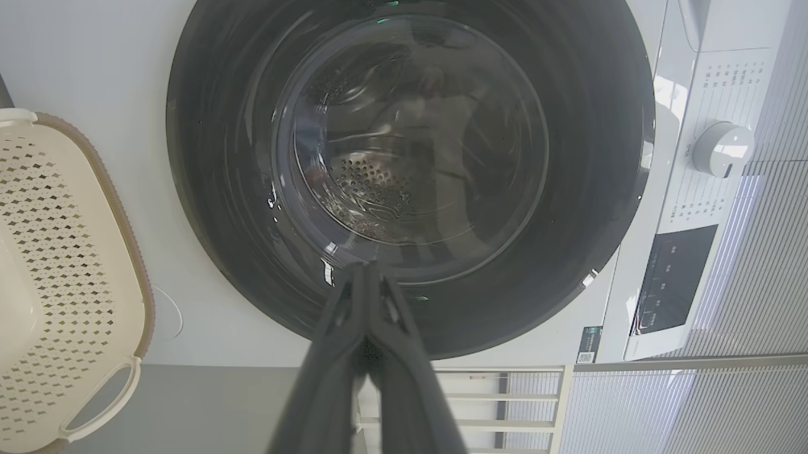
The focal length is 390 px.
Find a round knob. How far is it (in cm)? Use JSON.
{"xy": [722, 149], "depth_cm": 36.7}
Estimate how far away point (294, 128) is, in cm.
41.3
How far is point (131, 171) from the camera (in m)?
0.438
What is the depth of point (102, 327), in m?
0.448
